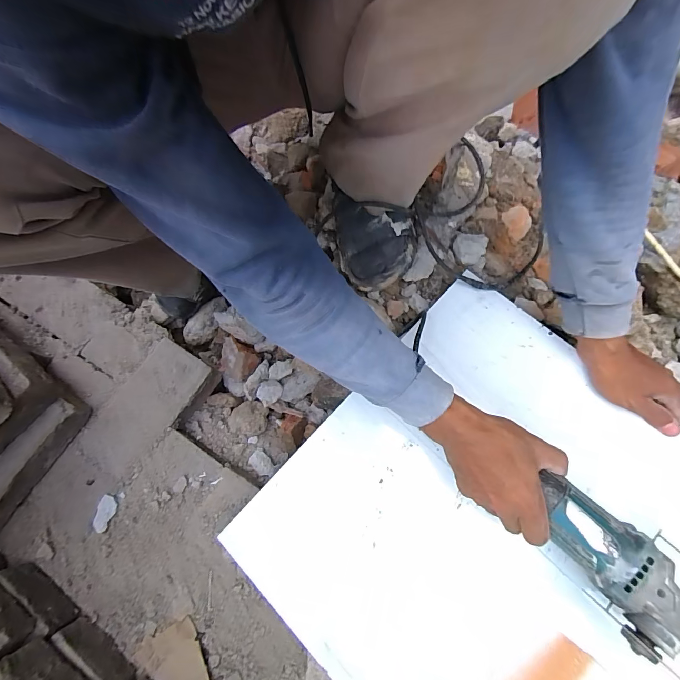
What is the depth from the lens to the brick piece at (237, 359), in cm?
61.4
